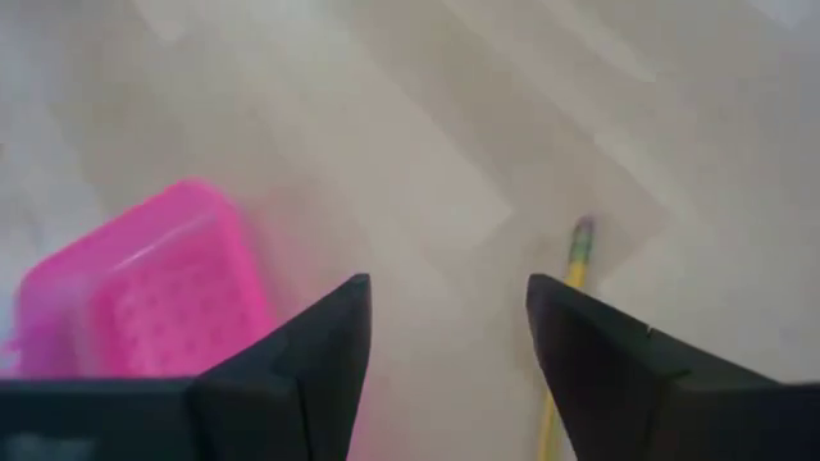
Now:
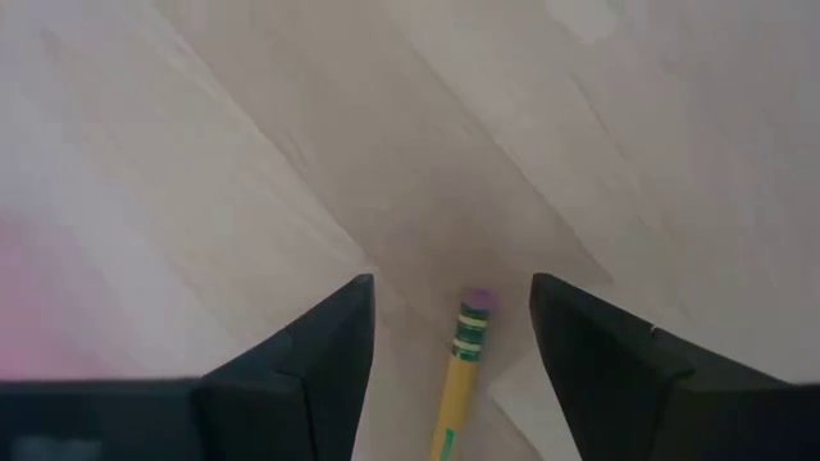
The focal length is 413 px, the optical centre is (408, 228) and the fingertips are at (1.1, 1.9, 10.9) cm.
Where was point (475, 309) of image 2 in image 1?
[583, 231]
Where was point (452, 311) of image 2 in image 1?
[569, 232]
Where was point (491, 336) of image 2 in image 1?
[595, 248]
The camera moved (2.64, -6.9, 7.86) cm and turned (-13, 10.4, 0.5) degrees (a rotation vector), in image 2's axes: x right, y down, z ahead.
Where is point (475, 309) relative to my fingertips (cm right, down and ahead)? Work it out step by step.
Same point in image 1: (583, 231)
Lens distortion: small
Corrected for the turn = (583, 231) rotated by (13, -10.4, -0.5) degrees = (502, 137)
Parallax in y = 137 − 309 = -172 px
Pixels from centre = 137 − 228 = -91 px
Depth = (focal length × move down − pixels from centre × move ahead) ÷ parallax = (413 × (-6.9) − (-91) × 7.86) ÷ (-172) = (-2849.7 − (-715.26)) ÷ (-172) = -2134.44 ÷ (-172) = 12.4 cm
Right of the camera = (x − centre x) × depth ÷ focal length = (475 − 408) × 12.4 ÷ 413 = 2.0 cm
Down from the camera = (y − centre y) × depth ÷ focal length = (309 − 228) × 12.4 ÷ 413 = 2.4 cm
From the fingertips = (right, down, depth) − fingertips = (2.0, 2.4, 12.4) − (1.1, 1.9, 10.9) = (0.9, 0.5, 1.5) cm
Is that point where the fingertips would close? maybe
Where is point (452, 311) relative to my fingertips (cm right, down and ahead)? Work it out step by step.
Same point in image 1: (569, 232)
Lens distortion: small
Corrected for the turn = (569, 232) rotated by (13, -10.4, -0.5) degrees = (490, 138)
Parallax in y = 138 − 311 = -173 px
Pixels from centre = 138 − 228 = -90 px
Depth = (focal length × move down − pixels from centre × move ahead) ÷ parallax = (413 × (-6.9) − (-90) × 7.86) ÷ (-173) = (-2849.7 − (-707.4)) ÷ (-173) = -2142.3 ÷ (-173) = 12.4 cm
Right of the camera = (x − centre x) × depth ÷ focal length = (452 − 408) × 12.4 ÷ 413 = 1.3 cm
Down from the camera = (y − centre y) × depth ÷ focal length = (311 − 228) × 12.4 ÷ 413 = 2.5 cm
From the fingertips = (right, down, depth) − fingertips = (1.3, 2.5, 12.4) − (1.1, 1.9, 10.9) = (0.2, 0.6, 1.5) cm
Is that point where the fingertips would close? maybe
